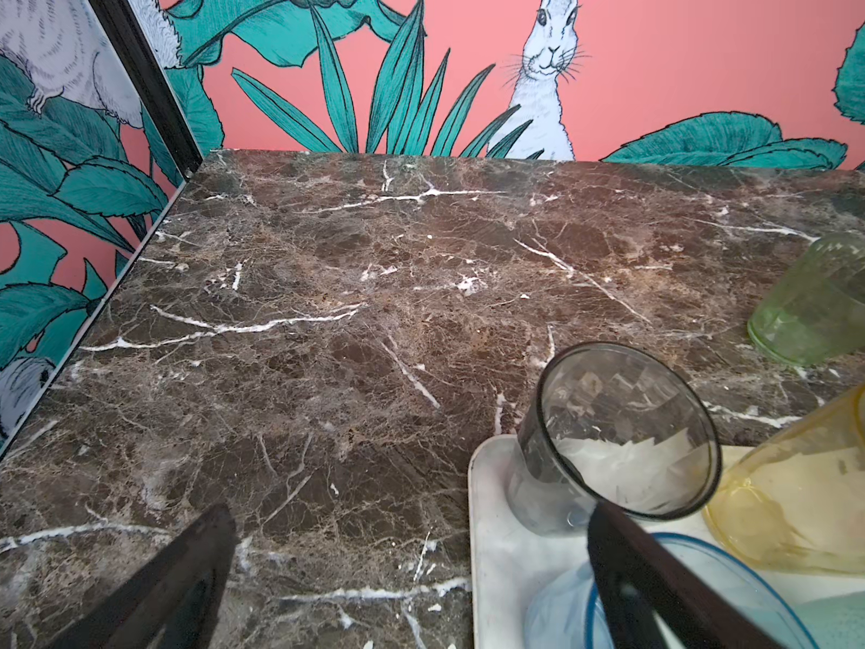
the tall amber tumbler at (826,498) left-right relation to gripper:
right
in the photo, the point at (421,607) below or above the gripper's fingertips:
below
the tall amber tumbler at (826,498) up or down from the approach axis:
down
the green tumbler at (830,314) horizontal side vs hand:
right
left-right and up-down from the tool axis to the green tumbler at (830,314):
right 0.349 m / down 0.047 m
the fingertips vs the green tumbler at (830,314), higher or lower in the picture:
lower
